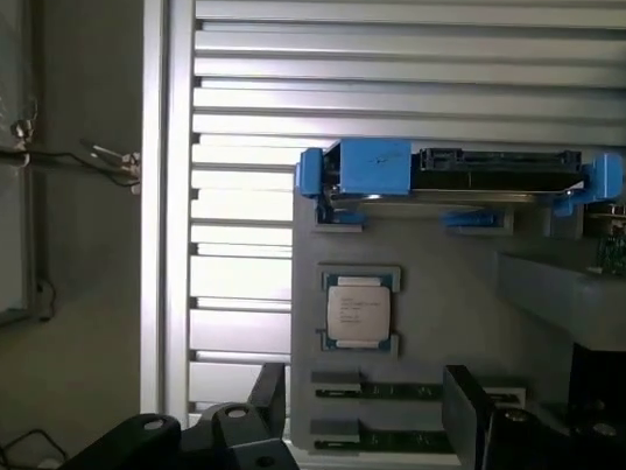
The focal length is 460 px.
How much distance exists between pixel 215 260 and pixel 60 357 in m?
1.09

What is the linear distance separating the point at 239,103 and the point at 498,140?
18.6 cm

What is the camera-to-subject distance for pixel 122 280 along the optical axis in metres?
1.18

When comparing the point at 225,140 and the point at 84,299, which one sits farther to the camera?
the point at 84,299

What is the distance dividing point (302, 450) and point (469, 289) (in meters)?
0.17

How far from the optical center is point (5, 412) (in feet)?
4.03

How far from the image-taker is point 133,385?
3.897 feet

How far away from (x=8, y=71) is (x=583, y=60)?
117.7 centimetres

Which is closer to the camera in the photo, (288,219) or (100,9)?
(288,219)

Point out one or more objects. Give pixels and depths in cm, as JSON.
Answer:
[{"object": "cpu", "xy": [358, 311], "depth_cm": 31.0}, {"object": "blue-framed hard drive", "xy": [455, 172], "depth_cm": 17.1}]

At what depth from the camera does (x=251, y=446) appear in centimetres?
8.4

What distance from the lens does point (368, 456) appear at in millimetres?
328

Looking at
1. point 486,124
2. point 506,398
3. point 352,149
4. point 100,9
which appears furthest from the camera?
point 100,9

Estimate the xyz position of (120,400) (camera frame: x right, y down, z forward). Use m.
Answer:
(-0.502, 0.432, 1.193)

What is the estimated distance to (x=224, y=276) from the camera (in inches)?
13.30

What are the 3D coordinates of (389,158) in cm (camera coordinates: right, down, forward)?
(2.8, -2.8, 16.8)

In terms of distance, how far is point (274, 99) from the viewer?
331 millimetres

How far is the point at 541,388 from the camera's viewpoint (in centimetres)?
31.5
